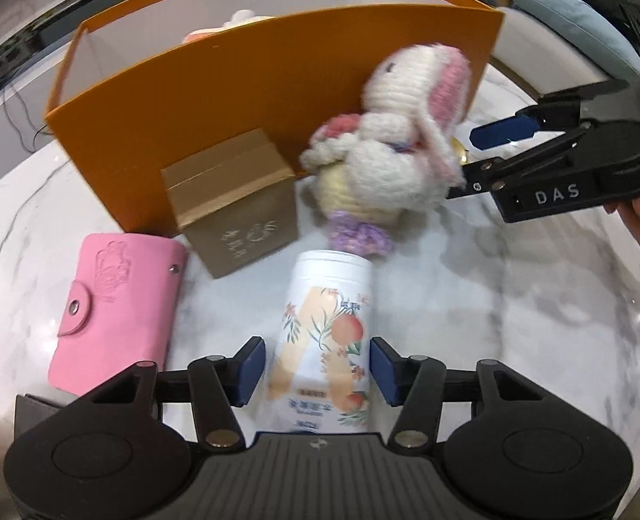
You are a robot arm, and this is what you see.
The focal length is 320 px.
The distance between the lens and point [208, 375] is nine centimetres.
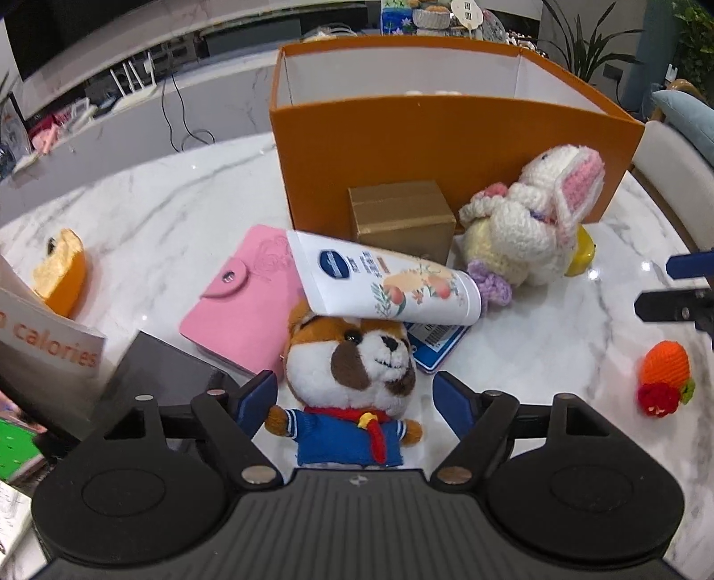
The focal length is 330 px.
The distance between the lens and point [237, 39] is one hundred three centimetres.
